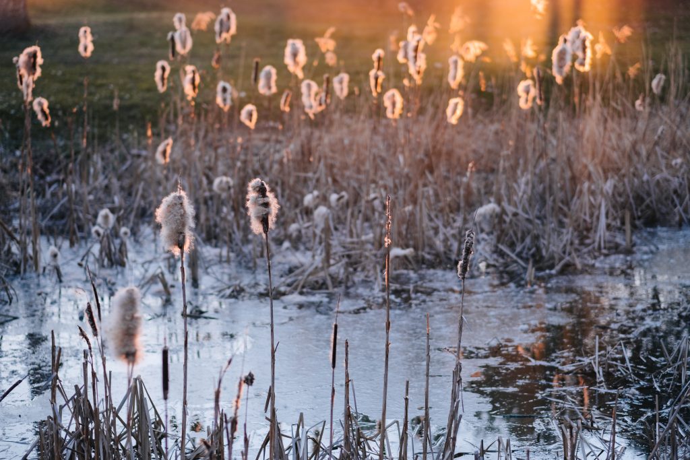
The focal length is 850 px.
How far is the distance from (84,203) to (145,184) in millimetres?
820

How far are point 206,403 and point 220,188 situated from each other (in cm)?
229

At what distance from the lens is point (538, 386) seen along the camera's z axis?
114 inches

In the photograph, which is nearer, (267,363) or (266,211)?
(266,211)

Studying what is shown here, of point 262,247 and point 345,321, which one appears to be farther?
point 262,247

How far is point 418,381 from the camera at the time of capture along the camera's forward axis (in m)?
2.96

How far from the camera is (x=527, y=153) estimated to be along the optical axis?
5.41 m

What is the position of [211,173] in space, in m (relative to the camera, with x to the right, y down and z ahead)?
(-0.87, -0.37, 5.56)

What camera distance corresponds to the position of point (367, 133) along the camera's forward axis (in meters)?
5.60

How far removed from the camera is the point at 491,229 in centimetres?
500

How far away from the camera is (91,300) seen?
4141mm

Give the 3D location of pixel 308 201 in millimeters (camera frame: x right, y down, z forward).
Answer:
(-209, -164, 4945)

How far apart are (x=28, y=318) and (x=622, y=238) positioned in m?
3.33

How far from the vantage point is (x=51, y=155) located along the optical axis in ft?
23.1

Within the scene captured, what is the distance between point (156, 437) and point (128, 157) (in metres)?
4.39

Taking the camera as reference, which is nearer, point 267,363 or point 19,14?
point 267,363

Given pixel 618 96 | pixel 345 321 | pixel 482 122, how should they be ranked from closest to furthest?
pixel 345 321 < pixel 618 96 < pixel 482 122

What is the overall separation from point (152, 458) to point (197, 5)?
59.0 ft

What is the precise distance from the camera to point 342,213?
207 inches

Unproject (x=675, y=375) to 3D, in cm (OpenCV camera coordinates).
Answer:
(111, 49, 286)

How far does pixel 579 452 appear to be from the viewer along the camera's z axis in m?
2.39

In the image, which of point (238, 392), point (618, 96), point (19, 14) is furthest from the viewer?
point (19, 14)

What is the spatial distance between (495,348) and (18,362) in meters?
1.81
